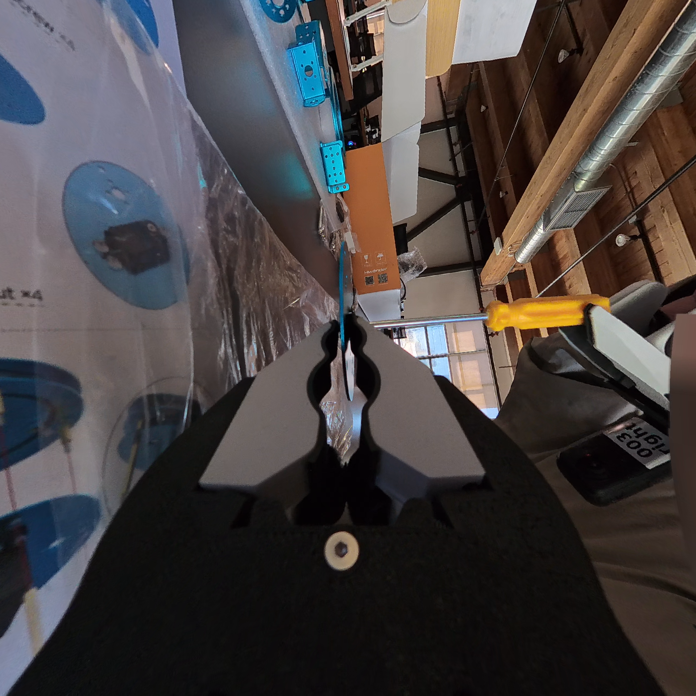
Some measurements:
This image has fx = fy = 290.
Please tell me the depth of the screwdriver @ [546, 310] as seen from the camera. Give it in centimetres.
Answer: 16.4 centimetres
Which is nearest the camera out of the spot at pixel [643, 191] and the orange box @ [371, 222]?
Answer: the orange box @ [371, 222]
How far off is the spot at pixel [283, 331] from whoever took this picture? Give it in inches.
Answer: 7.4 inches
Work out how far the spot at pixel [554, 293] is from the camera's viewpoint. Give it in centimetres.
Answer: 452.9 centimetres
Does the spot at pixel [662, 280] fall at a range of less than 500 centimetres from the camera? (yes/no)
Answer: yes
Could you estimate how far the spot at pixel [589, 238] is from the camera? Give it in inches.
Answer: 140.0 inches
